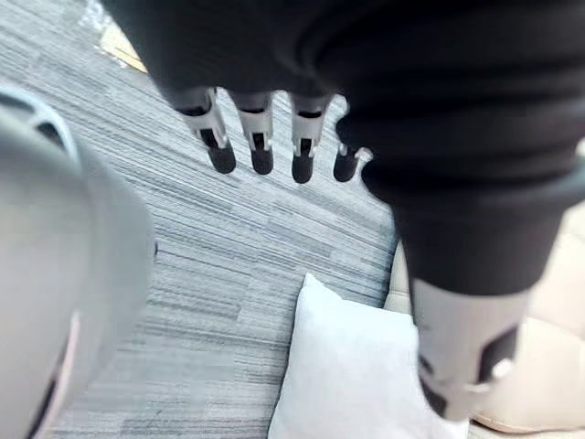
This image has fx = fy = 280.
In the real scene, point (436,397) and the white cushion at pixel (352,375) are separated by 18.3 inches, point to point.
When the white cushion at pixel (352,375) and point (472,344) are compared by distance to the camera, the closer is point (472,344).
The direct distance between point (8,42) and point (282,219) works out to 19.2 inches.
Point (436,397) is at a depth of 3.1 inches.
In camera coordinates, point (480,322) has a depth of 2.4 inches.
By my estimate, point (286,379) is 22.7 inches from the camera.
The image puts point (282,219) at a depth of 22.9 inches.
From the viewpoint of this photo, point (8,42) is 14.7 inches away.
